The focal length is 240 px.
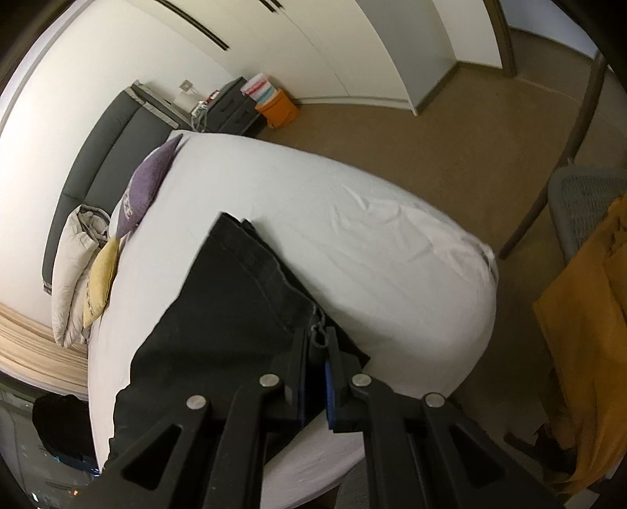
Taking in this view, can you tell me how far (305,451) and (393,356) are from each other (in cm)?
8.1

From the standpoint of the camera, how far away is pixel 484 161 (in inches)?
23.52

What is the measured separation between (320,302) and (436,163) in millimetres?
799

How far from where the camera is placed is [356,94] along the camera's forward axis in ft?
3.42

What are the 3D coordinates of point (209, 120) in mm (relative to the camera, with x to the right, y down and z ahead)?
(-746, -1079, 1412)

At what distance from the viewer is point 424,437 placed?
0.06 meters

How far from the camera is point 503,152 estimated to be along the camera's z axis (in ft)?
1.84

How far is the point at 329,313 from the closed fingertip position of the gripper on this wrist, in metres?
0.02

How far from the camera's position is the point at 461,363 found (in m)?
0.11

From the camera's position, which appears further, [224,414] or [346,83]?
[346,83]

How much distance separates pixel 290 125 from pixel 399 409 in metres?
1.69

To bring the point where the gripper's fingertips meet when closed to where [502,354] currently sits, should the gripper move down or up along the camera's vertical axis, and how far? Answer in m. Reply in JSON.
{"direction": "down", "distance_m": 0.171}

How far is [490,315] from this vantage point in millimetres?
107

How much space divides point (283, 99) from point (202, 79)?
34.68 inches

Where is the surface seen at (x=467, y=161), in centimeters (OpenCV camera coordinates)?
(52.0, -35.9, 63.6)

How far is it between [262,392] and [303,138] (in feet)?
4.58

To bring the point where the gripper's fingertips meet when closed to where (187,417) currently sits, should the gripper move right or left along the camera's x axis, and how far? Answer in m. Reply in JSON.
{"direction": "left", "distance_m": 0.038}

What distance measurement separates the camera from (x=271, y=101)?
1.38 metres

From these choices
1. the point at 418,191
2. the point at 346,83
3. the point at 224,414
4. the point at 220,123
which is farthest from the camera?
the point at 220,123

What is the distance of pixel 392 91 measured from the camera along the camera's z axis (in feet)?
2.76

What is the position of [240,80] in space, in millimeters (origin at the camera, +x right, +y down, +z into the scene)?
(-548, -1436, 1377)

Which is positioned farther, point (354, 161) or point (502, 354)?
point (354, 161)

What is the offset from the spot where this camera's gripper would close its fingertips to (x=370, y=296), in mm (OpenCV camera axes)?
(32, -20, 4)

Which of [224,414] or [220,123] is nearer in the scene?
[224,414]

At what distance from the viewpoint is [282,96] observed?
138.9cm

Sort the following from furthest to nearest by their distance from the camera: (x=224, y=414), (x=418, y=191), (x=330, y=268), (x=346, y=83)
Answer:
1. (x=346, y=83)
2. (x=418, y=191)
3. (x=330, y=268)
4. (x=224, y=414)
